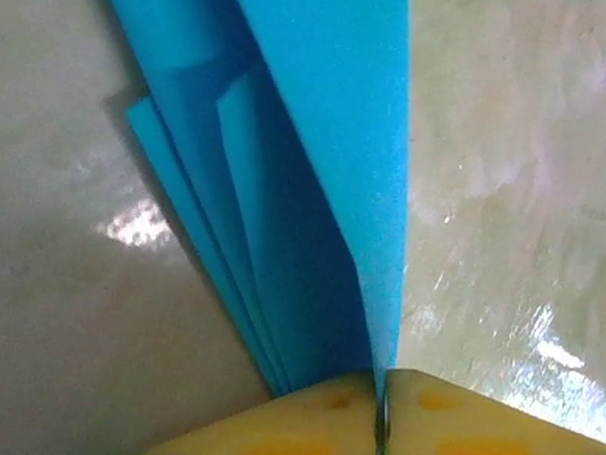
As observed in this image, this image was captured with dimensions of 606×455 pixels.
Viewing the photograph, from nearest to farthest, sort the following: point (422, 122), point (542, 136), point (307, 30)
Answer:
point (307, 30) < point (422, 122) < point (542, 136)

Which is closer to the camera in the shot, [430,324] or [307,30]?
[307,30]

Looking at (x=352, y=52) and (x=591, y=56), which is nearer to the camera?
(x=352, y=52)

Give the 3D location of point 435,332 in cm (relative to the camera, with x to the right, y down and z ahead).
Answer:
(2.5, 2.0, 11.7)

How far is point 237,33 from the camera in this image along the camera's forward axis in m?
0.067

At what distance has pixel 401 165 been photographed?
89 mm

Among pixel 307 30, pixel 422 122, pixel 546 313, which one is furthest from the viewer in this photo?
pixel 546 313

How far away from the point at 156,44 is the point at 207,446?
44 millimetres

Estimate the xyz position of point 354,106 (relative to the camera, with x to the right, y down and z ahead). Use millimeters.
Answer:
(7, -16, 79)

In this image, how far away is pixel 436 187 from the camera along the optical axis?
0.106 metres

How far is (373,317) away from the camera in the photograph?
9.1 centimetres

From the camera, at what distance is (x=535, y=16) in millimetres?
117

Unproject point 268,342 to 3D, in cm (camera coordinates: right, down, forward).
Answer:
(-0.4, 1.5, 8.3)

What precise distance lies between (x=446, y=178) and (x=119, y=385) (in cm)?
6.4

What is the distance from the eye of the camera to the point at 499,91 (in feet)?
0.373

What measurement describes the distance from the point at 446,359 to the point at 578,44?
0.080 m

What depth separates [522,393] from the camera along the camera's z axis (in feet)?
0.519

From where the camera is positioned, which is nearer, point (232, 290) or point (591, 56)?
point (232, 290)

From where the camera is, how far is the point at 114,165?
0.207ft

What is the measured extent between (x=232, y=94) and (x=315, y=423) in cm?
4.0

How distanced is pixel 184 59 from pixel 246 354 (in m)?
0.039

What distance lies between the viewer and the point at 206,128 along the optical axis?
0.223ft

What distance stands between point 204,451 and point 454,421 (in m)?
0.029
